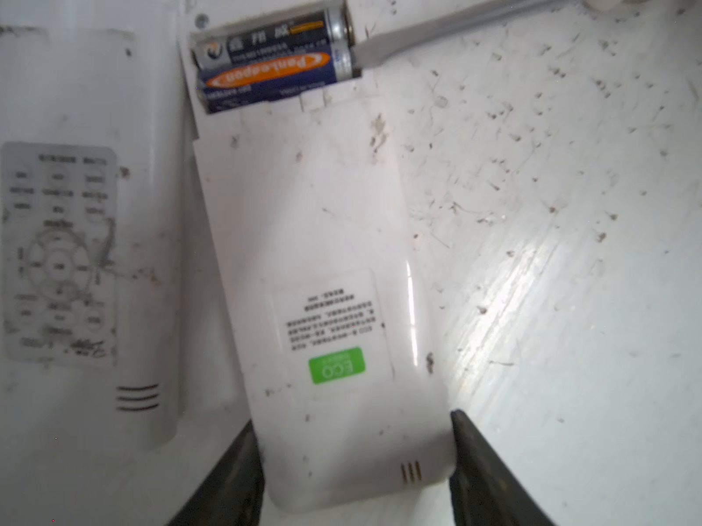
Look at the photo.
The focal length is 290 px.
sensor-to-point at (78, 122) distance: 84 mm
depth at the point at (360, 421): 83 mm
the point at (62, 406) distance from viewpoint: 94 mm
straight-line distance the point at (360, 421) to the point at (617, 397): 83 mm
